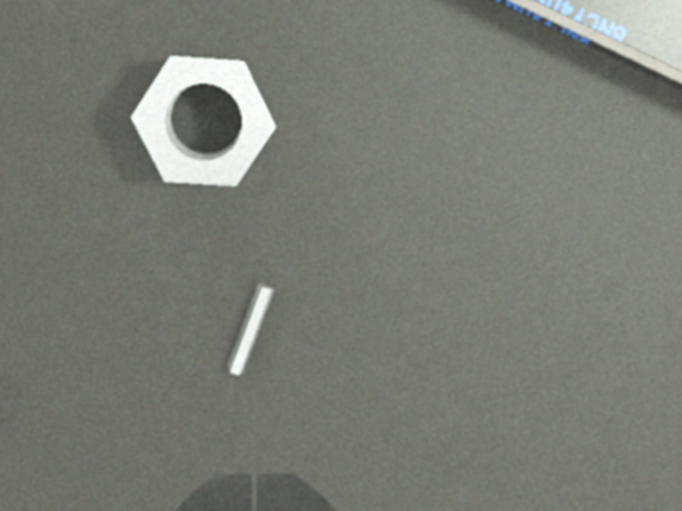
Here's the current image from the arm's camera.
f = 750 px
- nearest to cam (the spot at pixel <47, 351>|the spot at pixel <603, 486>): the spot at pixel <47, 351>
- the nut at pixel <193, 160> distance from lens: 23.0 cm
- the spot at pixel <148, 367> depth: 26.5 cm
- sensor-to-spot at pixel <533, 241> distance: 27.3 cm
